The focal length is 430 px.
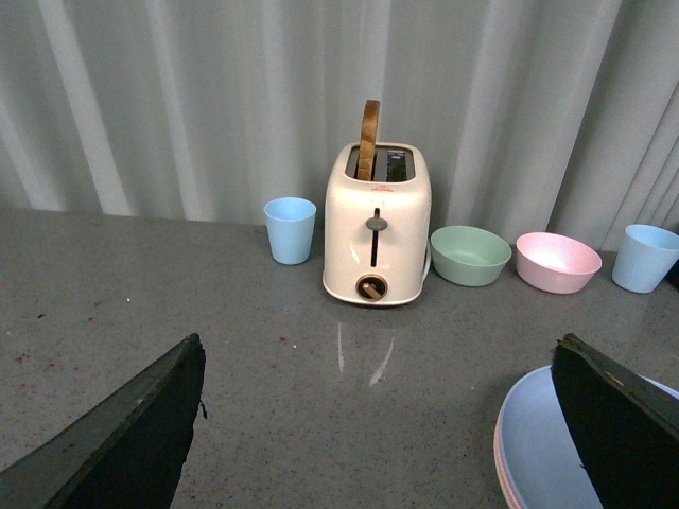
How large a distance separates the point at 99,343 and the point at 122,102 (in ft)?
1.34

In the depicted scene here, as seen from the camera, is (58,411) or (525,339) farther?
(525,339)

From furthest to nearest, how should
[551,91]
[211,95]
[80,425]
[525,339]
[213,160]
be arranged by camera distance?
[213,160] > [211,95] > [551,91] > [525,339] > [80,425]

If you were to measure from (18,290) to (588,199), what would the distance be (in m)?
0.87

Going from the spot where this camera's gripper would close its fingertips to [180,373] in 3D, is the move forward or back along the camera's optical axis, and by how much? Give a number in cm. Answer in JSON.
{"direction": "back", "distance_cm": 1.7}

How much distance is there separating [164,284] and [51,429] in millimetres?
245

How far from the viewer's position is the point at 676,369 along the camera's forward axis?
49.2 centimetres

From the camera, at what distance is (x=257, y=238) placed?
2.406ft

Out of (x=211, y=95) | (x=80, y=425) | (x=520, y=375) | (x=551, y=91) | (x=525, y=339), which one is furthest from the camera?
(x=211, y=95)

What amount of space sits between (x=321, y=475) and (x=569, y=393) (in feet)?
1.04

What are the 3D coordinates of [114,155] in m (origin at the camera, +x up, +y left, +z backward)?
(0.178, 0.379, -0.708)

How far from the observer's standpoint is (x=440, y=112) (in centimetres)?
66.4

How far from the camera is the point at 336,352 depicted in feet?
1.63

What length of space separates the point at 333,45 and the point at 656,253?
55.0 centimetres

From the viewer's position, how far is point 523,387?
41.1cm

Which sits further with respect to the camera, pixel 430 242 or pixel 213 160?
pixel 213 160

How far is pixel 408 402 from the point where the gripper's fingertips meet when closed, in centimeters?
36.3

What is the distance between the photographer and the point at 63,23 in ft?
1.95

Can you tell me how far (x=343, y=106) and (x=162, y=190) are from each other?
14.48 inches

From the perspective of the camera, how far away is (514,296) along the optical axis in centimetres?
60.7

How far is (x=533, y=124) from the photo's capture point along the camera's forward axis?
640 mm

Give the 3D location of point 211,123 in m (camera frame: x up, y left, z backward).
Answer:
(0.224, 0.208, -0.689)

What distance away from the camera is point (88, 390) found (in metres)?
0.43

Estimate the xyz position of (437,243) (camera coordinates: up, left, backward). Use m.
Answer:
(0.028, -0.158, -0.683)

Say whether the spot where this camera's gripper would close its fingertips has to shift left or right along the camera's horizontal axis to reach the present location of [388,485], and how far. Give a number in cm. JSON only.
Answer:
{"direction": "right", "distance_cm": 3.3}

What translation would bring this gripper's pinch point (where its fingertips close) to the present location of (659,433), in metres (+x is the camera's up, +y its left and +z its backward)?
(-0.008, -0.045, 0.030)

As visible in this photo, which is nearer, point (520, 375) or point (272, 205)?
point (520, 375)
